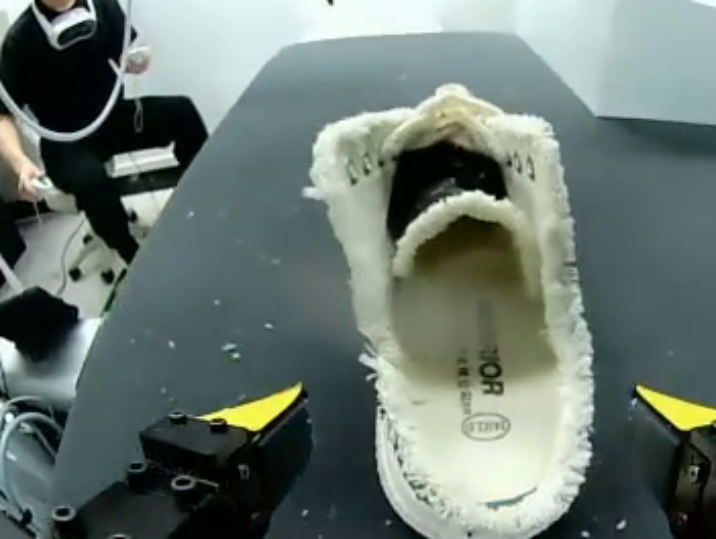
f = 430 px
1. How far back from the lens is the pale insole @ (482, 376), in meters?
0.153 meters.
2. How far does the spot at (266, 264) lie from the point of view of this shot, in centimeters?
26.0 centimeters.
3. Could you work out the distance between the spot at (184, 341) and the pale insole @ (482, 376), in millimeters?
160 millimeters.
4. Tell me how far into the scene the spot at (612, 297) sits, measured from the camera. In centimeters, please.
20.2 centimeters.
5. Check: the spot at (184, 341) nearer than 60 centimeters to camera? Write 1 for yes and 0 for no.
1
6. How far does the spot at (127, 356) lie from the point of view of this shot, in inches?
8.7 inches.
